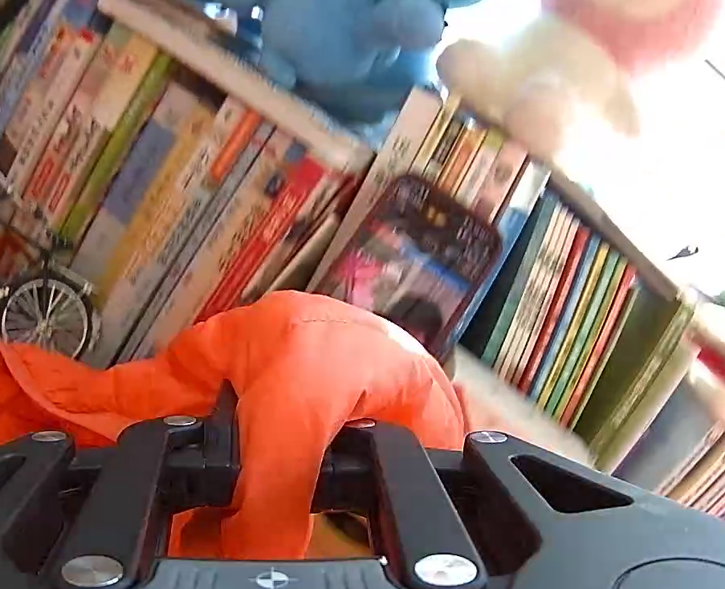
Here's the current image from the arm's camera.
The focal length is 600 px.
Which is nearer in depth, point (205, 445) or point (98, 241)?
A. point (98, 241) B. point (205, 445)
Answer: B
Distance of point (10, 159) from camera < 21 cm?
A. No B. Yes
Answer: A
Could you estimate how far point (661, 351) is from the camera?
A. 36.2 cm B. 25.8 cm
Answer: A
